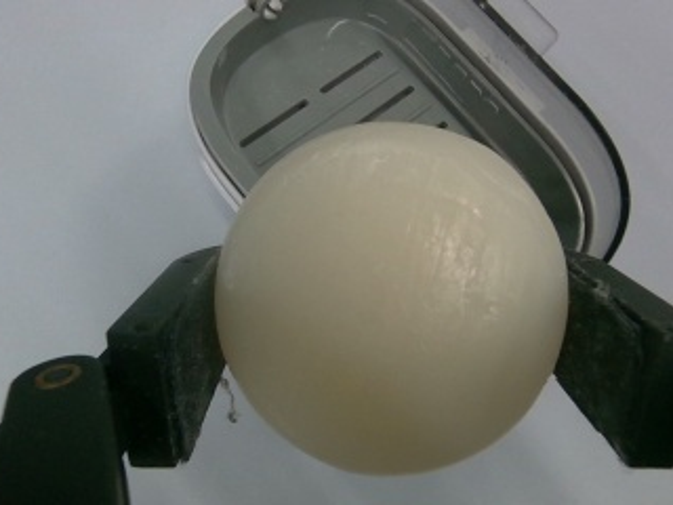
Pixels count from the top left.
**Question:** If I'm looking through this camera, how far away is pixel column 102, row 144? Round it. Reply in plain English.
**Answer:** Depth: 8 inches.

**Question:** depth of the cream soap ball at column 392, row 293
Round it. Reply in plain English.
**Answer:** Roughly 3 inches.

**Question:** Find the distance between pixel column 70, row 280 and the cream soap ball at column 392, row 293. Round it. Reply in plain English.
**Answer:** Estimated: 6 inches.

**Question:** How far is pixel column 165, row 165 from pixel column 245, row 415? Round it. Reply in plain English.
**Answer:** They're about 4 inches apart.

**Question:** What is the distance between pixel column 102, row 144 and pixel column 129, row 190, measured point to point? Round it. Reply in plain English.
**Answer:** It comes to 1 inch.

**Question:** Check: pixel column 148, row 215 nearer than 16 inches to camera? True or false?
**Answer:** True

